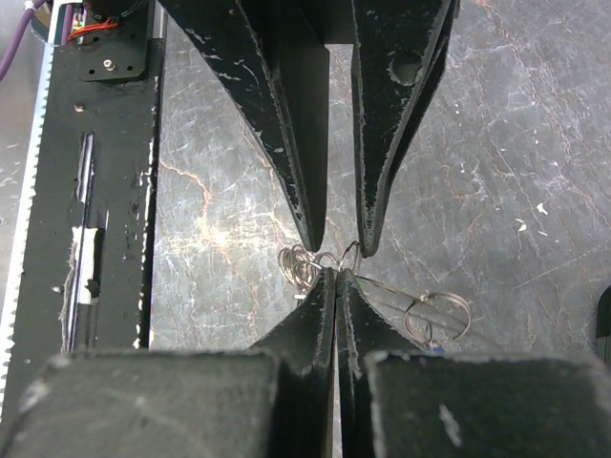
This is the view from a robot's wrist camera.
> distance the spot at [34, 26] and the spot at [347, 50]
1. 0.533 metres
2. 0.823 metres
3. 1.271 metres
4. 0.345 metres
4
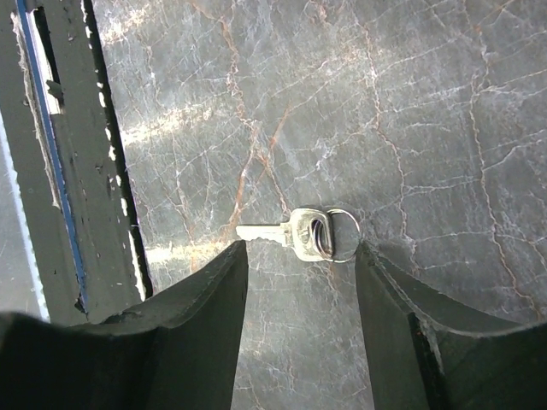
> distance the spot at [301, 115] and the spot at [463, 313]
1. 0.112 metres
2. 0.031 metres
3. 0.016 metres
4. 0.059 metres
1
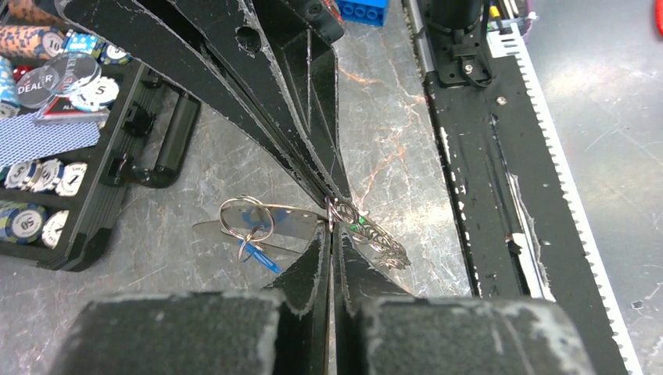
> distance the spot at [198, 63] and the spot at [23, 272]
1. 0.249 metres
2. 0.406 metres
2
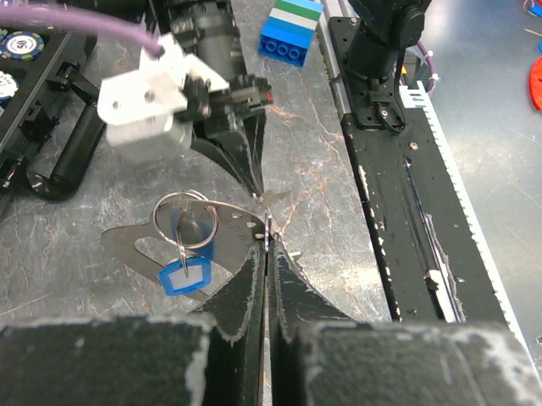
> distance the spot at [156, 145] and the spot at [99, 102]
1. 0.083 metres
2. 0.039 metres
2
